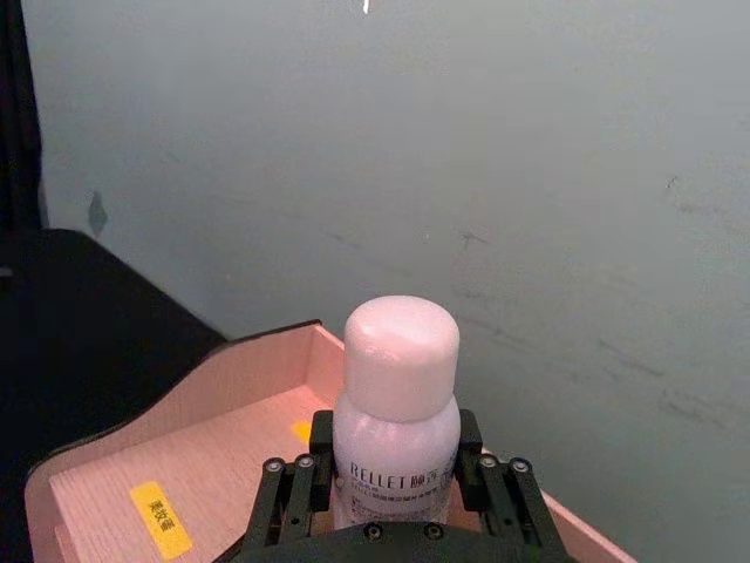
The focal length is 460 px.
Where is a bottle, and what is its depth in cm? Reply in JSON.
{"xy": [396, 422], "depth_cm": 13.0}
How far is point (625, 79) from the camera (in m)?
0.253
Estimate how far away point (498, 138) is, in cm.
30.4
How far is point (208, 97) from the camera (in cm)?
48.9
